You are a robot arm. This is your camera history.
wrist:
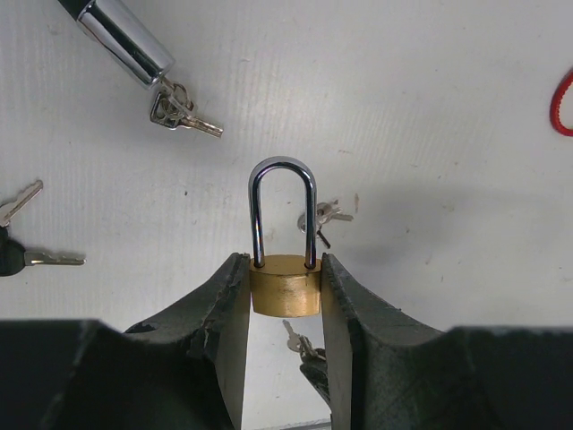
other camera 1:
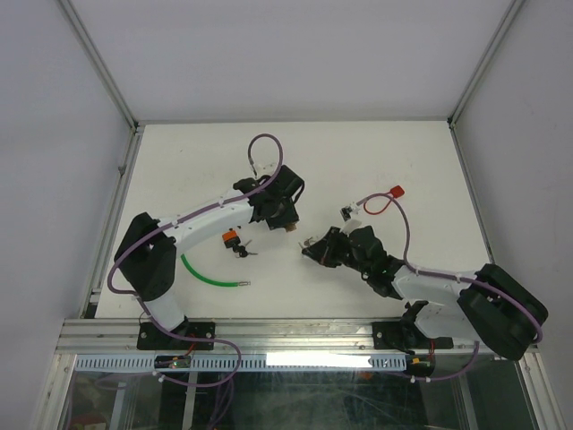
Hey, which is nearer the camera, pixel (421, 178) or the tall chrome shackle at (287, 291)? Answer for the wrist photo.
The tall chrome shackle at (287, 291)
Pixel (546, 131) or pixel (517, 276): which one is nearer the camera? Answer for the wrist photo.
Pixel (546, 131)
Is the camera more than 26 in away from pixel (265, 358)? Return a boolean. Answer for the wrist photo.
False
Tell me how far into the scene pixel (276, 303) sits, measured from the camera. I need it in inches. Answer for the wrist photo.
Around 5.8 in
